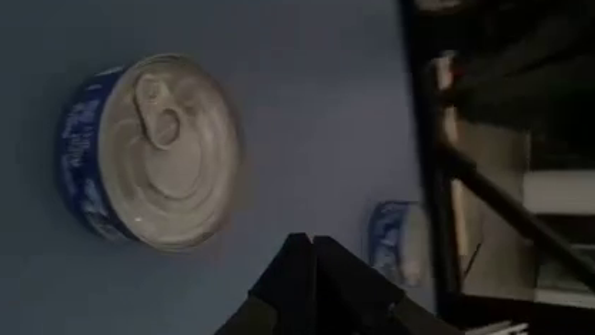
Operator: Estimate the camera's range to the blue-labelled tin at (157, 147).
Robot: around 19.7 cm
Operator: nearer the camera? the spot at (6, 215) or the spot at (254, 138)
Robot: the spot at (6, 215)
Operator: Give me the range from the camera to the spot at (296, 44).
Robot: around 34.5 cm
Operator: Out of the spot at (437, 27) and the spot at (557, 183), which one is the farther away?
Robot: the spot at (557, 183)
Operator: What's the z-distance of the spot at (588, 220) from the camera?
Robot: around 472.4 cm
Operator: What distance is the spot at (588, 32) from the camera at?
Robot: around 18.7 cm
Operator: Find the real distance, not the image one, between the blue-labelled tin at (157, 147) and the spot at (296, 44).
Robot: around 18.0 cm
